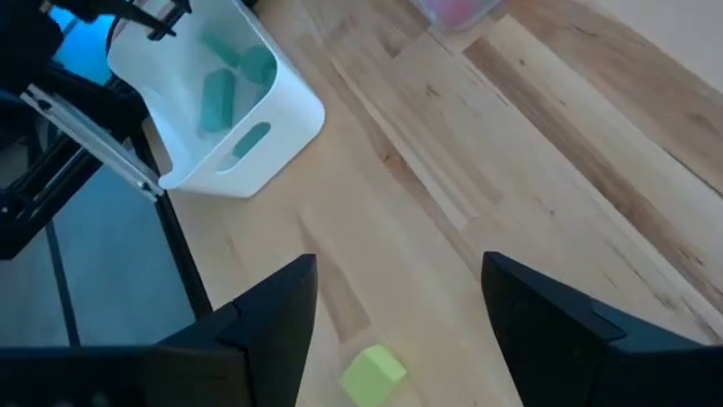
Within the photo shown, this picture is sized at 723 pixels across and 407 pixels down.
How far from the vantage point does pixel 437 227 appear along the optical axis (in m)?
0.277

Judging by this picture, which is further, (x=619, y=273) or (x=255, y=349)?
(x=619, y=273)

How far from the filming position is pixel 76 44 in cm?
41.8

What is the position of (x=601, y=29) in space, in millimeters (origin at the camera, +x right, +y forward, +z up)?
(168, 257, 122)

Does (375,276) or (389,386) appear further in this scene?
(375,276)

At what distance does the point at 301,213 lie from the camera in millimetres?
331

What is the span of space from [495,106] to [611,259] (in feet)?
0.429

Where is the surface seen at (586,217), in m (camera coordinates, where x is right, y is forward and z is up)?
(0.145, 0.237, -0.009)

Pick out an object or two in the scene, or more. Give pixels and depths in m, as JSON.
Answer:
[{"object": "yellow-green block", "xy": [373, 376], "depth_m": 0.246}]

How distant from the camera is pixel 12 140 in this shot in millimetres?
2117

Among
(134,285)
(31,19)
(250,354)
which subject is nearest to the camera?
(250,354)

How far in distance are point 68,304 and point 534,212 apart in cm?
218.6

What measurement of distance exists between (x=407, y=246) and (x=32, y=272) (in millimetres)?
2446

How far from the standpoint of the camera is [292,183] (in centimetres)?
34.2

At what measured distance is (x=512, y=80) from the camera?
0.276 metres

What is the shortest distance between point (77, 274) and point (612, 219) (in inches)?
86.67

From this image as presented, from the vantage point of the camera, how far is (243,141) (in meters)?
0.292

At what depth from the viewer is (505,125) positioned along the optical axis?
271mm
